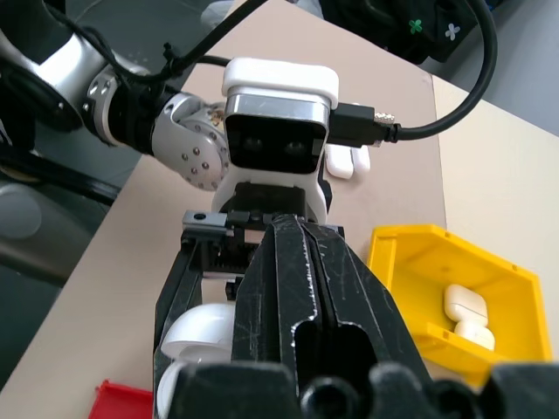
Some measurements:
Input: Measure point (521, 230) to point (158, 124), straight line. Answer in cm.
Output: 50.9 cm.
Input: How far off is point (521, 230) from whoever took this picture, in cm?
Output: 49.1 cm.
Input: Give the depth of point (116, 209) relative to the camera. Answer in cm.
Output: 31.7 cm.
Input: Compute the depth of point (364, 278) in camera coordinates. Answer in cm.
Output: 6.9 cm.
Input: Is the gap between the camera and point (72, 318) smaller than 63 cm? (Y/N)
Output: Y.
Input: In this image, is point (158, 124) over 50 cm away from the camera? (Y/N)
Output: N.
